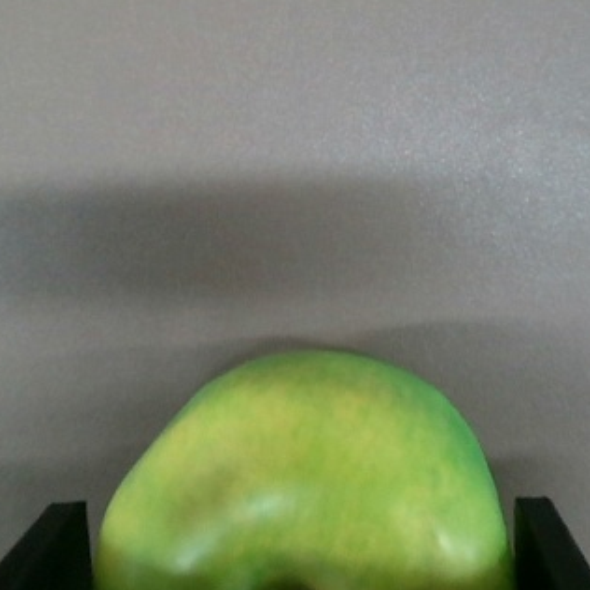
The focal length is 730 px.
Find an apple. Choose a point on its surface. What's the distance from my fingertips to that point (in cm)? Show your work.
Where the fingertips would meet: at (302, 514), depth ≈ 16.4 cm
Apple: at (301, 542), depth ≈ 11.9 cm
Ahead = object depth - fingertip depth = 11.9 - 16.4 = -4.5 cm
Right of the fingertips ≈ 0.3 cm
Down from the fingertips ≈ -1.2 cm
Straight-line distance = √(ahead² + right² + down²) = √((-4.5)² + 0.3² + (-1.2)²) = 4.7 cm
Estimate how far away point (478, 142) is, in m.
0.178
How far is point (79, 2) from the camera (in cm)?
17.7
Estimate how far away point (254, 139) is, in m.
0.178
